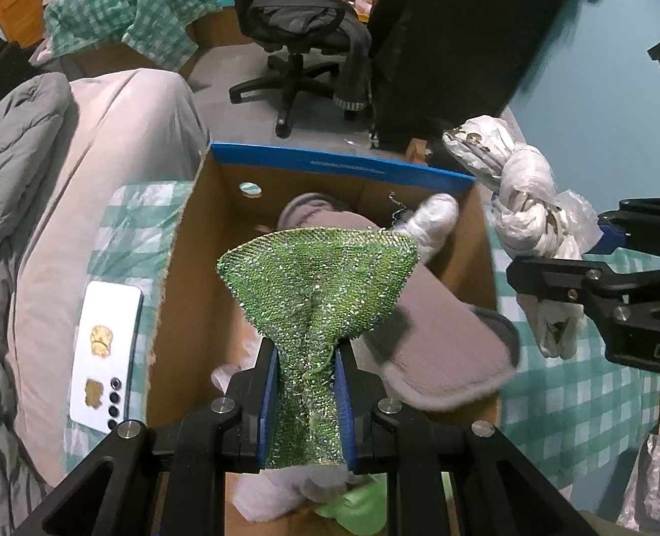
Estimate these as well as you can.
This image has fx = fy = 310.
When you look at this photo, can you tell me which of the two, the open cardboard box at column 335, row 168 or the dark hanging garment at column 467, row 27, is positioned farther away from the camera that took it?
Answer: The dark hanging garment is farther.
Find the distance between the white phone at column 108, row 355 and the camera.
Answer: Roughly 24.6 cm from the viewpoint.
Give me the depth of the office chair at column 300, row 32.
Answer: About 80.9 cm.
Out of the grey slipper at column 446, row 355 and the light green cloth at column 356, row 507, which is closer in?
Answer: It's the grey slipper.
